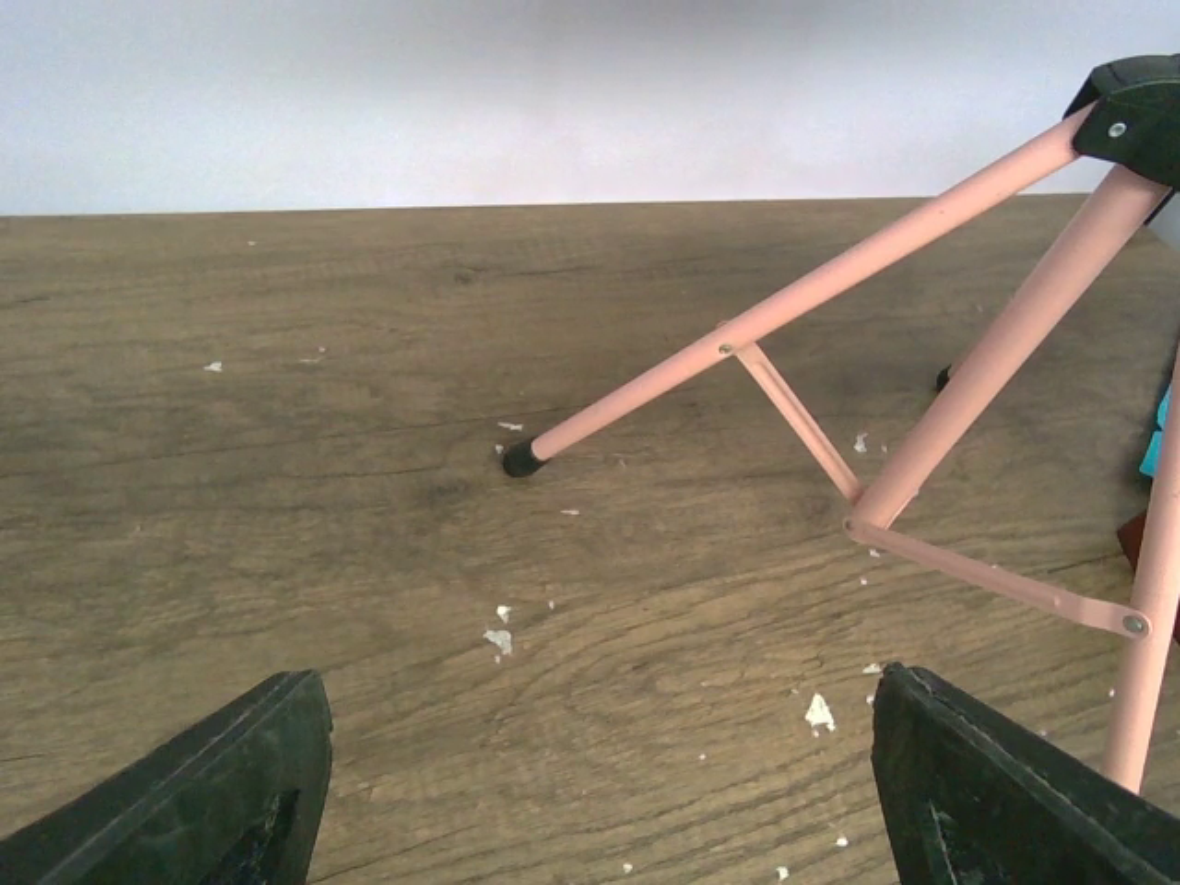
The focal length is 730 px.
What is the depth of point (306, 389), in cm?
43.9
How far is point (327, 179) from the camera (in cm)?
53.9
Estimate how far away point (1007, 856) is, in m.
0.066
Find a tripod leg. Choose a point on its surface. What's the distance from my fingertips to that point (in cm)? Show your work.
Where the fingertips would meet: pixel (601, 712), depth ≈ 9.5 cm
Tripod leg: pixel (1051, 152), depth ≈ 22.9 cm
Ahead = object depth - fingertip depth = 22.9 - 9.5 = 13.4 cm
Right of the fingertips ≈ 14.5 cm
Down from the fingertips ≈ -13.0 cm
Distance = sqrt(ahead^2 + right^2 + down^2) = sqrt(13.4^2 + 14.5^2 + (-13.0)^2) = 23.6 cm
